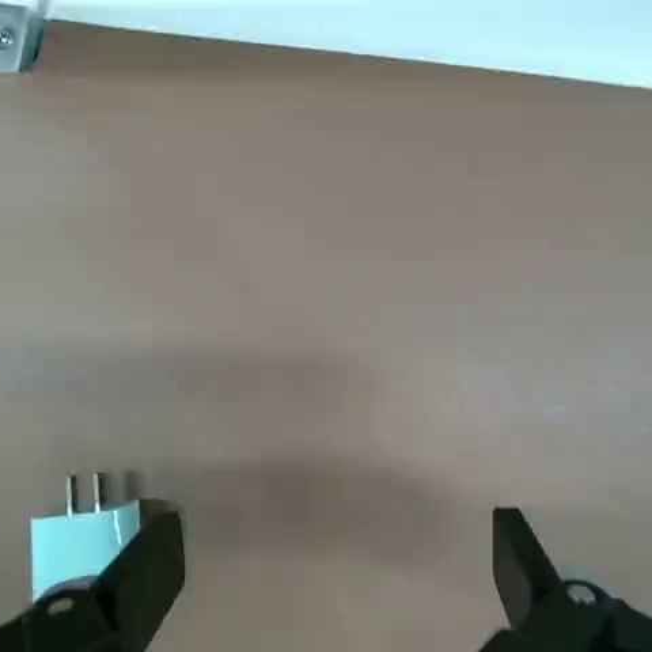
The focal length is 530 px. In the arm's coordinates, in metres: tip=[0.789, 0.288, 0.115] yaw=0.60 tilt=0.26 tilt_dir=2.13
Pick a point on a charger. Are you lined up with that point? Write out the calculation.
Charger: pixel (82, 537)
Where the gripper would land: (352, 468)
Error right in the picture ≈ -0.121 m
Error up in the picture ≈ -0.028 m
Picture right, in the arm's axes = (cos(yaw), sin(yaw)) = (cos(0.60), sin(0.60)) = (0.825, 0.565)
Picture up, in the arm's axes = (-sin(yaw), cos(yaw)) = (-0.565, 0.825)
Move = error right × picture right + error up × picture up = -0.121 × (0.825, 0.565) + (-0.028) × (-0.565, 0.825) = (-0.084, -0.091) m
Goal = tip + move = (0.789, 0.288) + (-0.084, -0.091) = (0.705, 0.197) m
Length of the move = √((-0.084)² + (-0.091)²) = 0.124 m
Lined up (within 0.02 m)? 0.124 ≥ 0.02, so no
